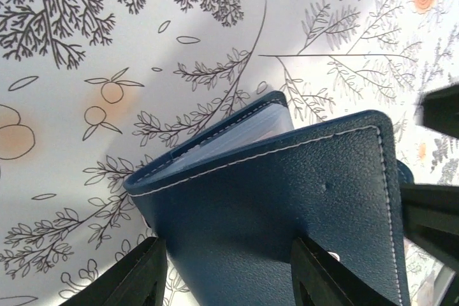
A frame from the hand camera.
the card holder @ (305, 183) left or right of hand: right
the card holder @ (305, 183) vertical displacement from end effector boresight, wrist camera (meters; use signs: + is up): 0.026
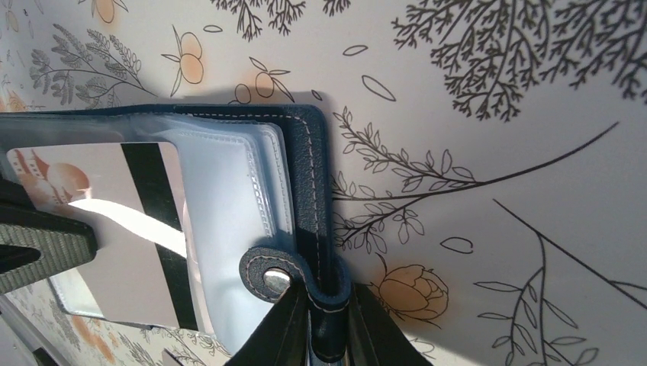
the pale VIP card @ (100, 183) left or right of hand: left
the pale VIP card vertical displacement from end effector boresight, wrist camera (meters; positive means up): 0.024
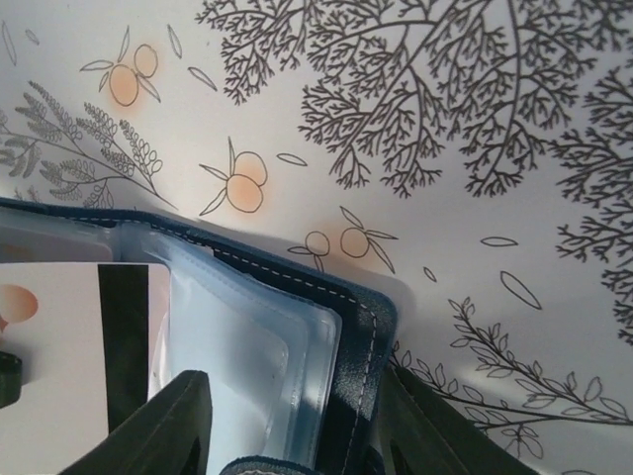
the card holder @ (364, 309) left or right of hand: right
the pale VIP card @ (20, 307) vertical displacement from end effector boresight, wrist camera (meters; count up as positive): 0.008
